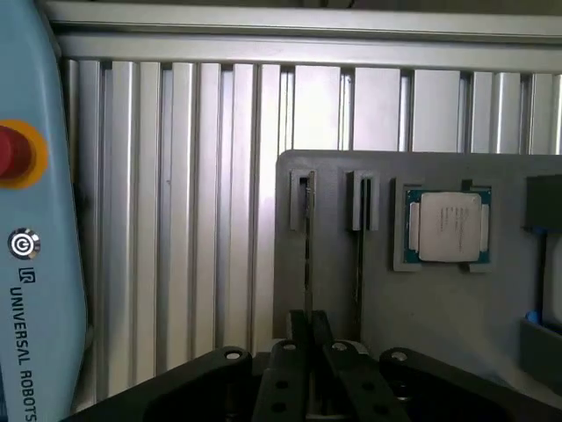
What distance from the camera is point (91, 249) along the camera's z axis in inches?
9.04

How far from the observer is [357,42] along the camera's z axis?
229mm

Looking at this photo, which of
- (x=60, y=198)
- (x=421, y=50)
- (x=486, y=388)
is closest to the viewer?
(x=486, y=388)

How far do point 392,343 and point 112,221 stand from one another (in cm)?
20.0

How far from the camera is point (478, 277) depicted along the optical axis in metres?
0.221

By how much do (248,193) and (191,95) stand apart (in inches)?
2.98

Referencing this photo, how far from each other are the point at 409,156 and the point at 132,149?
7.15 inches

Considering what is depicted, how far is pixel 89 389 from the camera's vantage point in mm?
231

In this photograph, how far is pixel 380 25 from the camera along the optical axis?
0.226 m

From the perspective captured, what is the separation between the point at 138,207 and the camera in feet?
0.755

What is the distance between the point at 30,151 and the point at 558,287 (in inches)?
12.18

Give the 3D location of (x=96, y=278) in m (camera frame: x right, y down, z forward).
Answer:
(-0.123, 0.042, 0.229)

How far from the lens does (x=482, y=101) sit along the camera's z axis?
0.229 metres

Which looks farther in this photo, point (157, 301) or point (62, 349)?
point (157, 301)

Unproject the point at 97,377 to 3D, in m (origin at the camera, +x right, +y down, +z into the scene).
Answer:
(-0.123, 0.109, 0.230)

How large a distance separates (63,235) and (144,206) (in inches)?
2.04

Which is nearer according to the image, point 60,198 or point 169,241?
point 60,198

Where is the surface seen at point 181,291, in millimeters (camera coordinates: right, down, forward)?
(-66, 51, 230)

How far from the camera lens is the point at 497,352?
222 millimetres

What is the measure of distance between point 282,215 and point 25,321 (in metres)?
0.160

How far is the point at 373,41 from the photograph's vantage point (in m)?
0.228

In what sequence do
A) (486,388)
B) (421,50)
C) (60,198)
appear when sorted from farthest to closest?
1. (421,50)
2. (60,198)
3. (486,388)

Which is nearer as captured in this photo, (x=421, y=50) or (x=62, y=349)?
(x=62, y=349)
